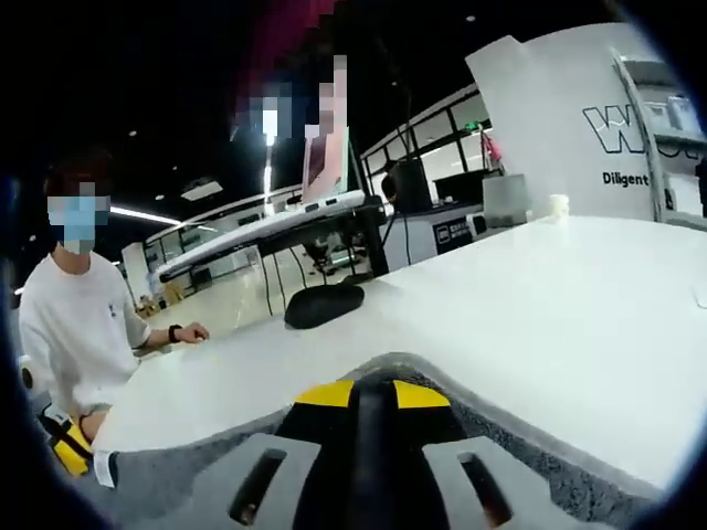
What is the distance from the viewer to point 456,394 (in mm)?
114

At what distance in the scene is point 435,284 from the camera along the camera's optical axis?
296 millimetres

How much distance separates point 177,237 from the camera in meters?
3.843

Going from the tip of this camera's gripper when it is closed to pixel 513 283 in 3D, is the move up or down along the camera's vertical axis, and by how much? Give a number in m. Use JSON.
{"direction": "up", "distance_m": 0.046}

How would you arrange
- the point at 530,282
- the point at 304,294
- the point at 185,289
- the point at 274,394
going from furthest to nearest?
the point at 185,289 > the point at 304,294 > the point at 530,282 > the point at 274,394

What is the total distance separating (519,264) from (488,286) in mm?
90

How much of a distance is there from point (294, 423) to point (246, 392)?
122 mm

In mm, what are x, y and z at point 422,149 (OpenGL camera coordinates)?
(1079, 2302, -3750)

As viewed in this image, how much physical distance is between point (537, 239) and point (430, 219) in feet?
5.132

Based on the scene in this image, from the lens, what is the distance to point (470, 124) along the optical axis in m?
2.710

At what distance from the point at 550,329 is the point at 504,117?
2.565 m

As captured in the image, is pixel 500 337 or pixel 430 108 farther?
pixel 430 108

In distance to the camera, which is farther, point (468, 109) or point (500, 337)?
point (468, 109)

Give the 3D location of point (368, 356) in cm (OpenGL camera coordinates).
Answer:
(0.4, -6.4, -17.8)

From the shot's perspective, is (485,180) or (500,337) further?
(485,180)

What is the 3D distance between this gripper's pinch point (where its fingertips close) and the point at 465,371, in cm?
5.5

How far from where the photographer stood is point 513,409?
0.089 meters

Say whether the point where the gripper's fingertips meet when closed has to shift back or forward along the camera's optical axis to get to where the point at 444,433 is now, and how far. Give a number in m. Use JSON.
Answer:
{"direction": "back", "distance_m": 0.065}

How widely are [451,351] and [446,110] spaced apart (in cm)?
410.4

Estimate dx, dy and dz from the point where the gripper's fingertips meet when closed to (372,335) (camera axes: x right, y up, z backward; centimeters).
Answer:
(-0.3, 0.0, -8.2)

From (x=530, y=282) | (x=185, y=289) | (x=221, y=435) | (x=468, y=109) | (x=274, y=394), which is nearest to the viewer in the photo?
(x=221, y=435)

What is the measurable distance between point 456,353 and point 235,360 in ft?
0.695

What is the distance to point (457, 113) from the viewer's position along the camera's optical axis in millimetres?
2793

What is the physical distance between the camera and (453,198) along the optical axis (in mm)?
2813

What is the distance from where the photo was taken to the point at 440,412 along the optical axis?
0.076m

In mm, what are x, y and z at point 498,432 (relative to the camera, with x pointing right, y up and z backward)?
(63, -74, -77)

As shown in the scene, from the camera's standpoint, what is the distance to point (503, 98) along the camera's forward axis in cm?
153.7
